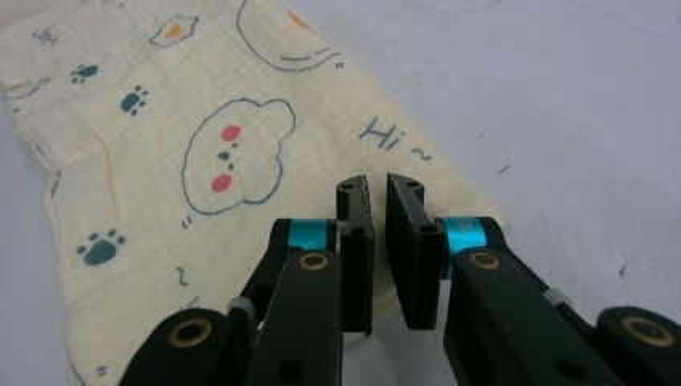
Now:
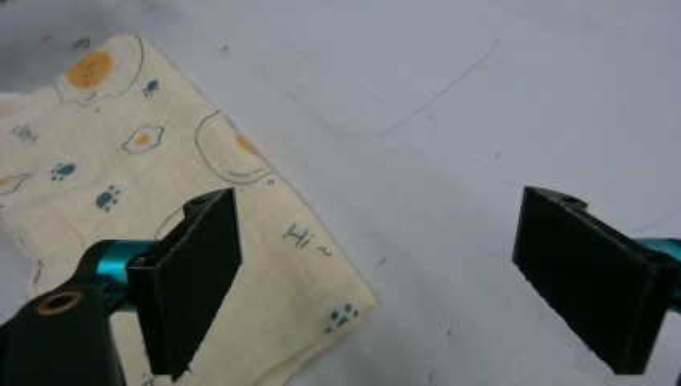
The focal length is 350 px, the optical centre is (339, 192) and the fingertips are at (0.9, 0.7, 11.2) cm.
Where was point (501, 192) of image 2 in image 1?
out of view
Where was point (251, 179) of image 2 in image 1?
[312, 63]
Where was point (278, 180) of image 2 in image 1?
[349, 63]
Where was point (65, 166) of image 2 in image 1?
[86, 67]
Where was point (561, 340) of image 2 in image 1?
out of view
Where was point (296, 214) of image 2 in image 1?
[377, 105]
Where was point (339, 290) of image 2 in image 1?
[448, 207]
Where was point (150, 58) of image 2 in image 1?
out of view
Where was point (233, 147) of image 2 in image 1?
[287, 24]
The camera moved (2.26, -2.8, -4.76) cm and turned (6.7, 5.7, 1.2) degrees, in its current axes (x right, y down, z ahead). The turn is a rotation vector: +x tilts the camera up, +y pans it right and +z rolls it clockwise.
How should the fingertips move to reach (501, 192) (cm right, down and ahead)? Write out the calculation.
Match in image 1: out of view, so can't triangulate
Depth ≈ 17.7 cm
Right of the camera = (x - centre x) · depth / focal length = (501 - 339) · 17.7 / 350 = 8.2 cm
Down from the camera = (y - centre y) · depth / focal length = (192 - 192) · 17.7 / 350 = 0.0 cm
Offset = (right, down, depth) - fingertips = (8.2, 0.0, 17.7) - (0.9, 0.7, 11.2) = (7.3, -0.7, 6.5) cm
Between the fingers? no
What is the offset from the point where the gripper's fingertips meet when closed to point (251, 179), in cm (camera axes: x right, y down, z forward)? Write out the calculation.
Match in image 1: (312, 63)
Lens distortion: small
Corrected for the turn = (312, 63) rotated by (-6.7, -5.7, -1.2) degrees = (276, 107)
Parallax in y = 107 - 179 = -72 px
Pixels from centre = 107 - 192 = -85 px
Depth = (focal length · move down - pixels from centre · move ahead) / parallax = (350 · (-2.8) - (-85) · (-4.76)) / (-72) = (-980 - 404.6) / (-72) = -1384.6 / (-72) = 19.2 cm
Right of the camera = (x - centre x) · depth / focal length = (251 - 339) · 19.2 / 350 = -4.8 cm
Down from the camera = (y - centre y) · depth / focal length = (179 - 192) · 19.2 / 350 = -0.7 cm
Offset = (right, down, depth) - fingertips = (-4.8, -0.7, 19.2) - (0.9, 0.7, 11.2) = (-5.7, -1.4, 8.0) cm
Between the fingers? no
